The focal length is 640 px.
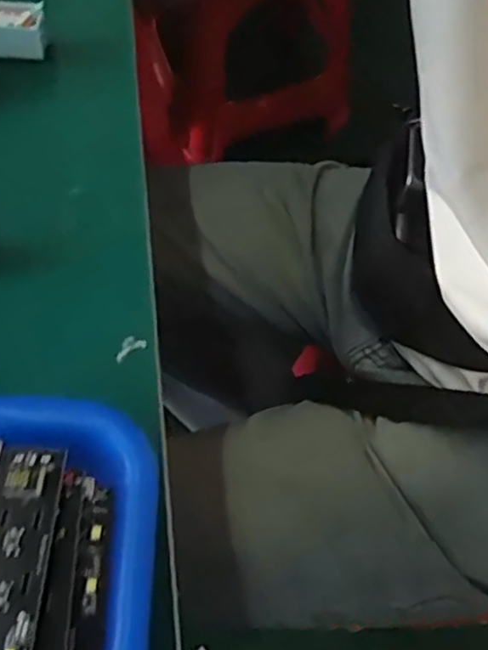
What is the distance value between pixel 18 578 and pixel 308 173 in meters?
0.455

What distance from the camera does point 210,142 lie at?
46.39 inches

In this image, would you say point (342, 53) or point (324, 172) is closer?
point (324, 172)

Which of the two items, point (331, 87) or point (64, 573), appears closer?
point (64, 573)

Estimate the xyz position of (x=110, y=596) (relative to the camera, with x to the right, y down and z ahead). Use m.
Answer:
(-0.045, 0.089, 0.228)

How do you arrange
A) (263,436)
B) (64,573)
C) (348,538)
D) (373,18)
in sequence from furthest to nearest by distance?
1. (373,18)
2. (263,436)
3. (348,538)
4. (64,573)

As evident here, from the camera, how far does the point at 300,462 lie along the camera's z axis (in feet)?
1.561

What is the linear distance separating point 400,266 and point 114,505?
26.8 centimetres

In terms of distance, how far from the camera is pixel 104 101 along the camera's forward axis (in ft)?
1.362

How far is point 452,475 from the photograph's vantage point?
43.9 cm

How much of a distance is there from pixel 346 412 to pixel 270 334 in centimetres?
16.0

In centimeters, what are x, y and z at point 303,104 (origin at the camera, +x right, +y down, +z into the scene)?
(11.6, -42.8, 121.1)

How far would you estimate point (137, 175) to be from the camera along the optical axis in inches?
17.75

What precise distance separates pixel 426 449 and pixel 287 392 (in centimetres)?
24.4

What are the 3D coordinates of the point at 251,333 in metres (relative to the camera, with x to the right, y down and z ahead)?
(0.006, 0.006, 0.642)

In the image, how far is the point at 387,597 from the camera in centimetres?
45.4

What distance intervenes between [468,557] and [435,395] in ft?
0.314

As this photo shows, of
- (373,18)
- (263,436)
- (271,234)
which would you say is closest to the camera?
(263,436)

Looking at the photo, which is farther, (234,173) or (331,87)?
(331,87)

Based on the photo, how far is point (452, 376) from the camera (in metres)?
0.460

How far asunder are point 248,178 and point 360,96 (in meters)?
0.785

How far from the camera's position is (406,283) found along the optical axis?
0.441 meters

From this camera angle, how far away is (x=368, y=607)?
0.457 meters
